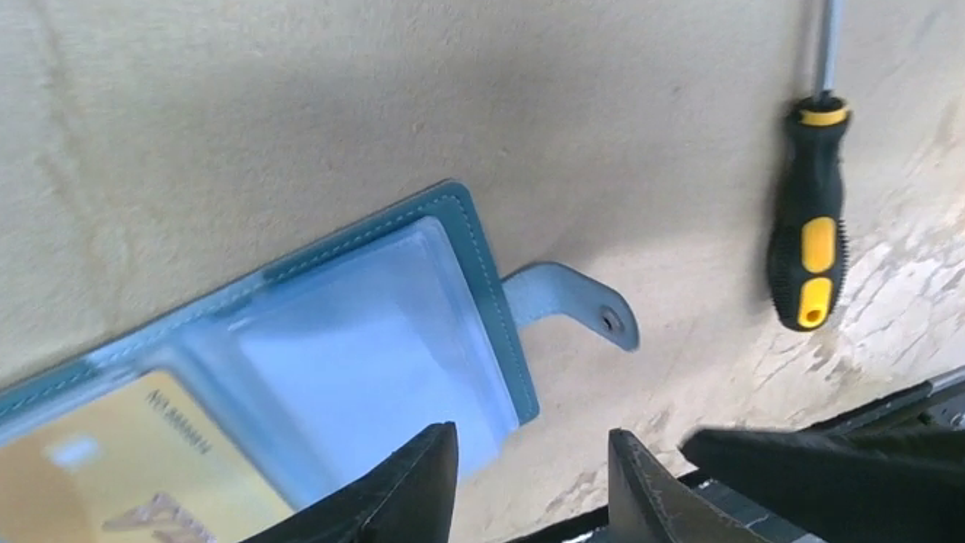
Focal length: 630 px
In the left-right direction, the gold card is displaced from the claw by 110 millimetres left.
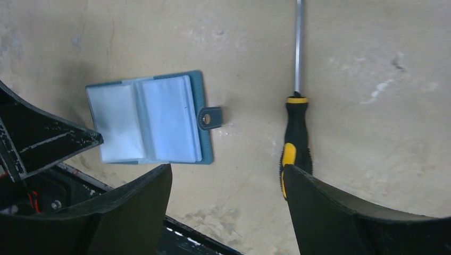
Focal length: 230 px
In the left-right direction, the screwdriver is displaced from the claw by 61 millimetres right.
